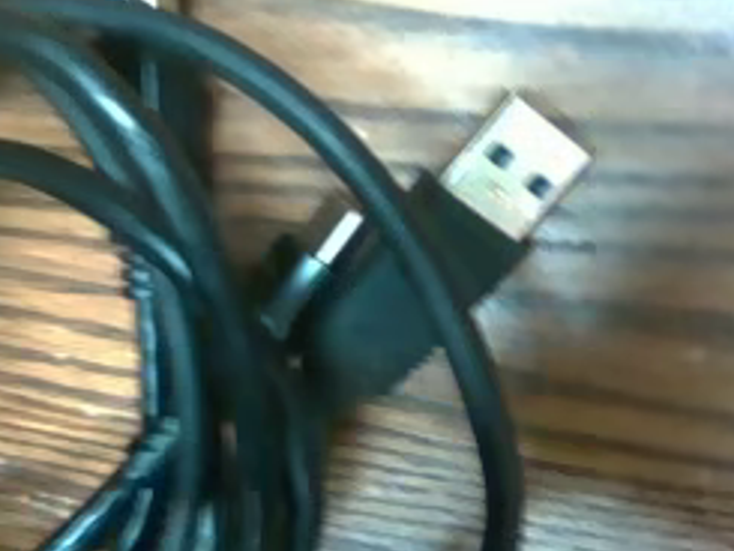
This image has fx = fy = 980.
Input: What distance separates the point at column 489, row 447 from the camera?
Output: Close to 11.3 centimetres.
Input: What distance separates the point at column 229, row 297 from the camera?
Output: Close to 11.1 centimetres.
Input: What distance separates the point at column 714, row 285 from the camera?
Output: Close to 11.5 centimetres.
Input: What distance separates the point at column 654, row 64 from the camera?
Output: Close to 11.4 centimetres.
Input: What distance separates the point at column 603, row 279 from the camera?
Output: Close to 11.8 centimetres.
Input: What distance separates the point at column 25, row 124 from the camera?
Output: Close to 13.8 centimetres.
